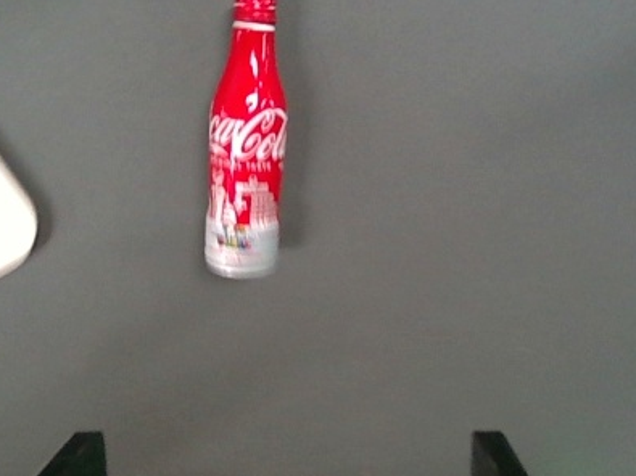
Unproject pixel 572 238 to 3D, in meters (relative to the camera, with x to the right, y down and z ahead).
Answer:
(0.206, 0.001, 0.499)

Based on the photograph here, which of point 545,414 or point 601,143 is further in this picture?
point 545,414

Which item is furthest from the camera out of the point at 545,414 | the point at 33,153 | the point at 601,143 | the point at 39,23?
the point at 545,414

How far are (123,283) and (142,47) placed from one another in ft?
0.568

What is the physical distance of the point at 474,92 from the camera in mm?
452

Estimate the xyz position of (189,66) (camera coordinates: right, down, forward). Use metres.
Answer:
(-0.088, -0.117, 0.422)

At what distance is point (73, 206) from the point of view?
0.444m

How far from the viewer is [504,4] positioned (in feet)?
1.423

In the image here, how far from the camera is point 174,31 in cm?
41.4

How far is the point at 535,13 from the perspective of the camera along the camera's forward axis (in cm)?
43.8

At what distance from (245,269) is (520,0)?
10.67 inches

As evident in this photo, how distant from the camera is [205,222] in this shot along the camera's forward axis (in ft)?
1.504

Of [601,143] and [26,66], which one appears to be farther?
[601,143]

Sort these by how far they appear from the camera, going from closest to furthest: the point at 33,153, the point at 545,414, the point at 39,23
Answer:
the point at 39,23, the point at 33,153, the point at 545,414

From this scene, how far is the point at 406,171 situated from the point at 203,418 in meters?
0.260

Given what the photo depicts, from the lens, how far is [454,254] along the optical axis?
491mm

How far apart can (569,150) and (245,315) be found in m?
0.281

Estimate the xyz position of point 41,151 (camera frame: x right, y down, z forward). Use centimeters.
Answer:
(-19.2, -6.0, 42.9)

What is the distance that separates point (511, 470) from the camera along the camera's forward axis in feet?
0.392

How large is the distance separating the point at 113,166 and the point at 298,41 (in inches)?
6.17

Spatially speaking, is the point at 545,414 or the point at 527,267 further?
the point at 545,414

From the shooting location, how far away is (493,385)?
1.756ft

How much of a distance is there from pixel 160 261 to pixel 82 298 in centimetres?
6.5
